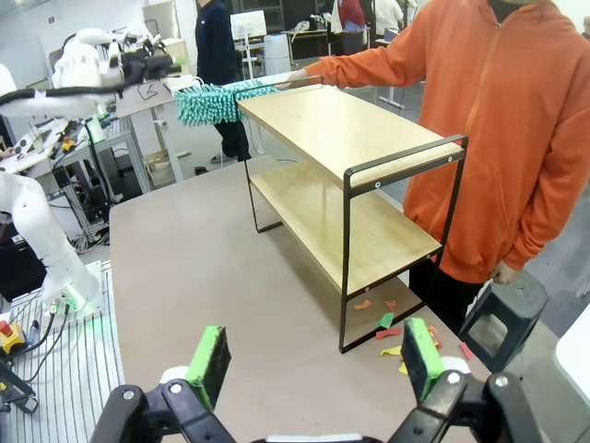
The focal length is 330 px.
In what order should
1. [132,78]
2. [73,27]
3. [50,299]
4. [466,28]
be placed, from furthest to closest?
[73,27] → [50,299] → [132,78] → [466,28]

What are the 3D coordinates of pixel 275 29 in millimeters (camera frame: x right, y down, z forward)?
(-372, -4047, 5851)

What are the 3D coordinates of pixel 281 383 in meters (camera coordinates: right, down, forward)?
(-0.021, 0.264, 0.531)

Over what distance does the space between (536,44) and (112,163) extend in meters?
2.938

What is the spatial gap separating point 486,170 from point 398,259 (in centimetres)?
24.3

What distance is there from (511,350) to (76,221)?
9.117ft

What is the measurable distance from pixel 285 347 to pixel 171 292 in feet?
0.984

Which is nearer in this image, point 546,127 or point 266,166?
point 546,127

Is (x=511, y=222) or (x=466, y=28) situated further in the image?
(x=511, y=222)

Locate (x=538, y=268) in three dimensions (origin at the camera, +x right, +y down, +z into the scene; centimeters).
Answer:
(153.3, 23.8, 166.8)

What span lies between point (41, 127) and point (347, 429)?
335.8cm

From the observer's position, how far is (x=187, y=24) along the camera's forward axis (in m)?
4.922

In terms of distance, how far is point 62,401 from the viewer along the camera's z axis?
61.4cm

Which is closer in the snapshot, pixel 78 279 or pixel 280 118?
pixel 280 118

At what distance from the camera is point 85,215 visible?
2137 millimetres

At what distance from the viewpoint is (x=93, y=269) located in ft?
3.157

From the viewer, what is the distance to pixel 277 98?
0.622 meters

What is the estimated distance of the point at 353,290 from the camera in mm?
472

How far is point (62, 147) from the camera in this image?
1870mm

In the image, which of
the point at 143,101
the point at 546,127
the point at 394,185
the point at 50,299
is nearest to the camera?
the point at 546,127

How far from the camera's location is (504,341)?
1093 mm

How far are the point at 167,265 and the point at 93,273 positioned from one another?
38.9 cm

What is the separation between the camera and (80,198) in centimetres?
213.5
